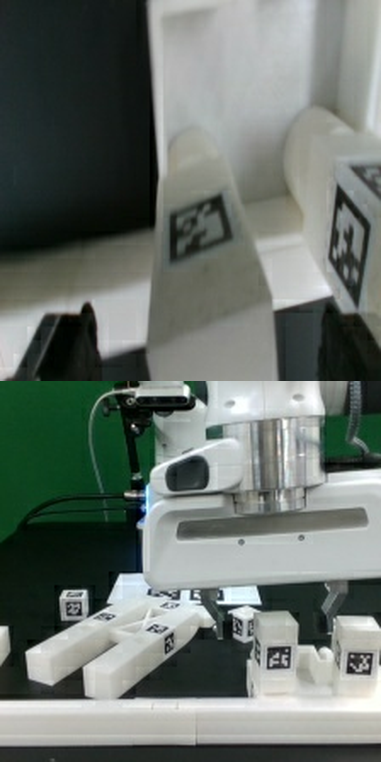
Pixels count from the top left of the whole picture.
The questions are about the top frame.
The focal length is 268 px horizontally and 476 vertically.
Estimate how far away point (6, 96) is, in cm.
13.6
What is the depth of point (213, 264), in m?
0.081
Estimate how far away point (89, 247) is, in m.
0.155
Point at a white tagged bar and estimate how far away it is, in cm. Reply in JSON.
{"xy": [208, 256], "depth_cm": 8.3}
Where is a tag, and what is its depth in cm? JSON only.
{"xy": [340, 187], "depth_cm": 10.6}
